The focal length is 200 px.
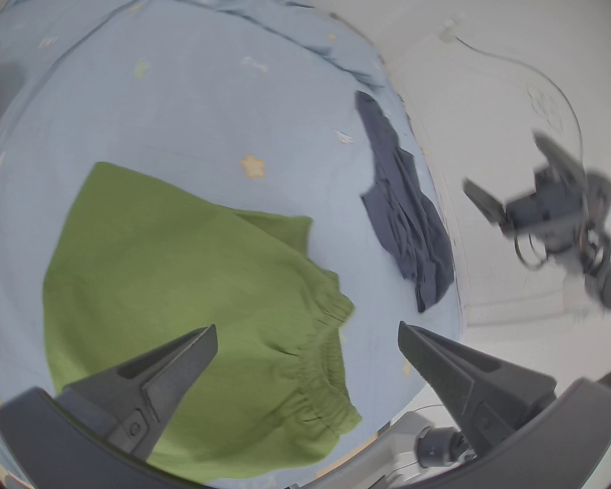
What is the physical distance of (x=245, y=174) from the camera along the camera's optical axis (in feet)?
0.743

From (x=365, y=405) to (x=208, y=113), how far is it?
1.584 feet

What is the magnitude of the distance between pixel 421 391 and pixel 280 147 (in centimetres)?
58.2

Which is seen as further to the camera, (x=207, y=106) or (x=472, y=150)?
(x=472, y=150)

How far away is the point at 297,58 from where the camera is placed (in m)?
0.365

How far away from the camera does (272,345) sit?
15.6cm

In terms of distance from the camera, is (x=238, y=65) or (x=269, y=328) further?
(x=238, y=65)

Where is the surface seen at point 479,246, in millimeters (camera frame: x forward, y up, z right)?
(566, -18, 623)

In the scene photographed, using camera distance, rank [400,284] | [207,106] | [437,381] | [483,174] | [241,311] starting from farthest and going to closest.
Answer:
[483,174] > [400,284] > [207,106] > [241,311] > [437,381]

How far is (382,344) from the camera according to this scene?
1.007 ft

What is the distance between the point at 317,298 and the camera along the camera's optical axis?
0.556ft

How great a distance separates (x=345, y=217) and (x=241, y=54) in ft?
1.198

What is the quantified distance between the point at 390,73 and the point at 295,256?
51.18 inches

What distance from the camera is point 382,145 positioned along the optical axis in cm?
44.7

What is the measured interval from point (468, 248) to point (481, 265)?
8.0 cm

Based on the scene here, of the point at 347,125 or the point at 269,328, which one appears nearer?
the point at 269,328

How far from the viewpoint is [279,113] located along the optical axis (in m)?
0.284

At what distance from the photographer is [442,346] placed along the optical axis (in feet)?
0.210

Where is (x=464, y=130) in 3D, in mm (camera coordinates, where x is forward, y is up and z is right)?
(579, 445, 642)

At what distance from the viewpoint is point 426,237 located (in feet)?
1.422

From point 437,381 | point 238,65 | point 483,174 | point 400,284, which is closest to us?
point 437,381

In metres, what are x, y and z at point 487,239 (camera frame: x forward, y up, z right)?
(0.543, 0.006, 0.641)

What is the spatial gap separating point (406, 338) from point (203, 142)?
264 millimetres
